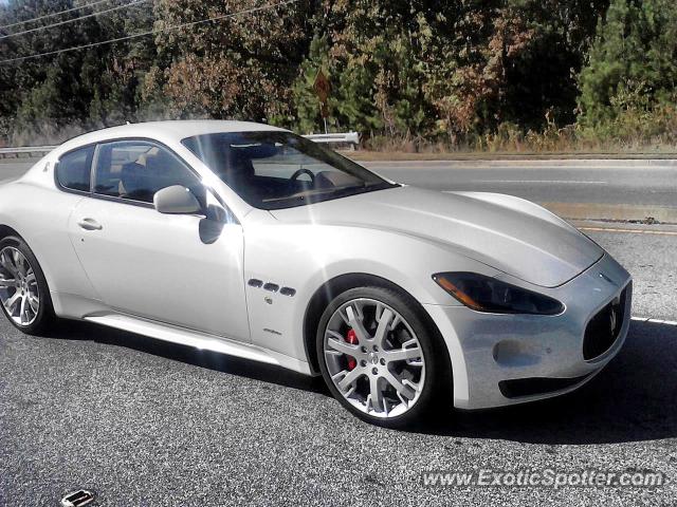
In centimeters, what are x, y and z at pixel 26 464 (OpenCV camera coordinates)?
(-146, 99, 354)

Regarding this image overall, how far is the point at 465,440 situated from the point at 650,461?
80 centimetres

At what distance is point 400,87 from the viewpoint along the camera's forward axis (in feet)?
88.1

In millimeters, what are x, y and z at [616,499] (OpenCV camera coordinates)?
(1101, 976, 2994)

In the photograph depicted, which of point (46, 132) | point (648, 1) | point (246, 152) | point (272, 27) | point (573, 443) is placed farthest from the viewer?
point (46, 132)

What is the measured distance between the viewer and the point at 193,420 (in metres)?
3.93

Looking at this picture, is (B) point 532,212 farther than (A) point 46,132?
No

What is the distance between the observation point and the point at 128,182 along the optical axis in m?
4.81

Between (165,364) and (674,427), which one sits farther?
(165,364)

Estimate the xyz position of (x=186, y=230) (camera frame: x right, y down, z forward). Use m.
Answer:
(-0.86, -0.13, 4.27)

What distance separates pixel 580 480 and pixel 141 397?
2402mm

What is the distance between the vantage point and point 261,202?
428 cm

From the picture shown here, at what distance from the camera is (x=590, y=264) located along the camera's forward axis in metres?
3.93

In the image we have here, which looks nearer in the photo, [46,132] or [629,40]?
[629,40]

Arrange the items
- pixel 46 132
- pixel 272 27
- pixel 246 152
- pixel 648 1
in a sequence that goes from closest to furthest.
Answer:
1. pixel 246 152
2. pixel 648 1
3. pixel 272 27
4. pixel 46 132

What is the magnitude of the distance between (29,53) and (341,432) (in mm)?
53054

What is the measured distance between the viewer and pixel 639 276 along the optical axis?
648 cm

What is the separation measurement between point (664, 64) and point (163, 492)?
905 inches

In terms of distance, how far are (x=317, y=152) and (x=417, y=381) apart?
7.08 feet

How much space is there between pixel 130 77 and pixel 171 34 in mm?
13616

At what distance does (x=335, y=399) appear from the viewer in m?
4.09

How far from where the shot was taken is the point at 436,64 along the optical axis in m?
26.9

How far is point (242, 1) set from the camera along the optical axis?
3105cm
